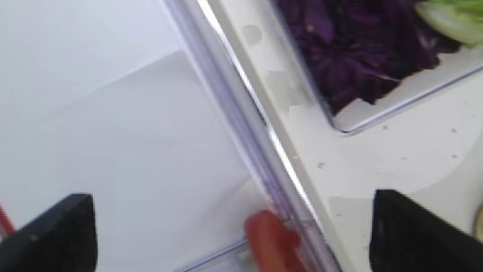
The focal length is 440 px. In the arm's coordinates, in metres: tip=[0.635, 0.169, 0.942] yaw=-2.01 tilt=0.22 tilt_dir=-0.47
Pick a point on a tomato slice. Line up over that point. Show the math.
Tomato slice: at (273, 241)
Spot straight below the gripper: (229, 127)
Gap right in the image ≈ 0.023 m
Gap up in the image ≈ -0.056 m
Image right, in the arm's axes = (cos(yaw), sin(yaw)) = (cos(-2.01), sin(-2.01)) = (-0.425, -0.905)
Image up, in the arm's axes = (-sin(yaw), cos(yaw)) = (0.905, -0.425)
Move = gap right · image right + gap up · image up = 0.023 · (-0.425, -0.905) + (-0.056) · (0.905, -0.425) = (-0.060, 0.003) m
Target = tip + move = (0.635, 0.169) + (-0.060, 0.003) = (0.575, 0.172) m
Length of the move = √((-0.060)² + 0.003²) = 0.060 m
Lined up before the move (within 0.02 m)? 0.060 ≥ 0.02, so no
